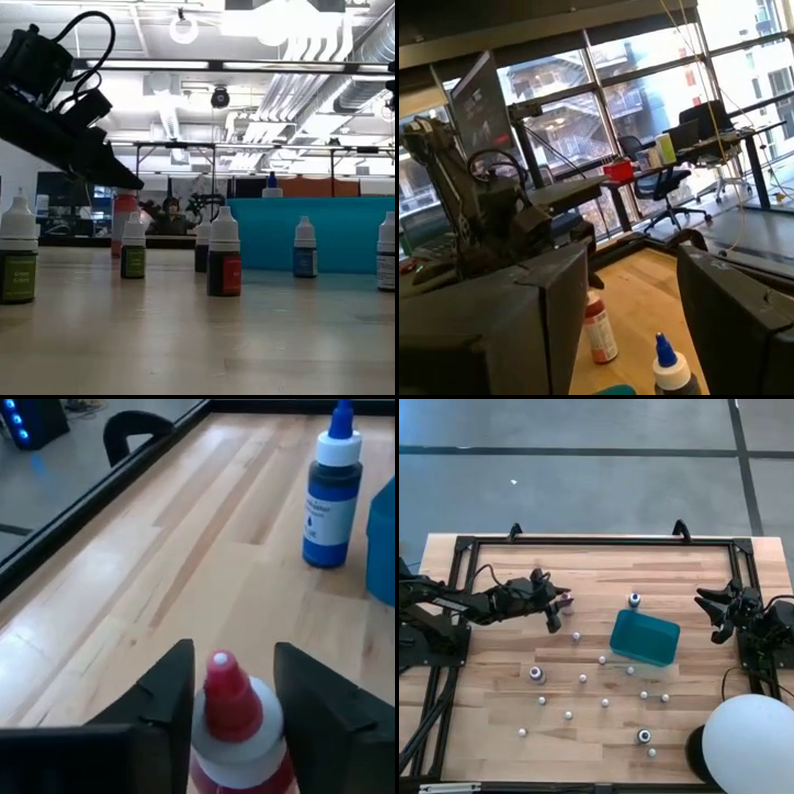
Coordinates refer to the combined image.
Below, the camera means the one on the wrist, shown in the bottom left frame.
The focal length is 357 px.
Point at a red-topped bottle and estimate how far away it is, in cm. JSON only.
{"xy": [232, 717], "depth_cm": 8.0}
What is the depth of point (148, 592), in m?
0.277
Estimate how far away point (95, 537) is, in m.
0.342
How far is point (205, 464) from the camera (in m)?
0.438
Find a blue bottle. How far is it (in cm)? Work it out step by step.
Position in the image: (334, 496)
Endpoints: (308, 478), (359, 487)
Apparent size = sqrt((359 - 308)^2 + (487 - 478)^2) = 52 px
True size: about 3.3 cm
Distance = focal length * true size / apparent size = 357 * 3.3 / 52 = 22.7 cm
